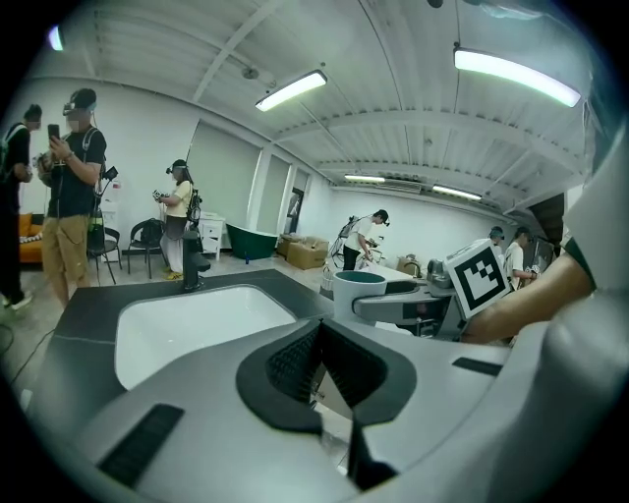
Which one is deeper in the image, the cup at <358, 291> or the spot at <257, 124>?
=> the spot at <257, 124>
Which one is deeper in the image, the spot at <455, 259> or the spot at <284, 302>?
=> the spot at <284, 302>
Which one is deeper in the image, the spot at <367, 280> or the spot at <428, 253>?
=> the spot at <428, 253>
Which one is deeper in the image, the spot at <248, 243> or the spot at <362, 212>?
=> the spot at <362, 212>
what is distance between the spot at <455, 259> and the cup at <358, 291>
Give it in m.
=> 0.12 meters
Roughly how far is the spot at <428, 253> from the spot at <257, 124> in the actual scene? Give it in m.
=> 5.74 meters
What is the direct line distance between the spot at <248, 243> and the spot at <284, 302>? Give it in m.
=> 2.59 meters
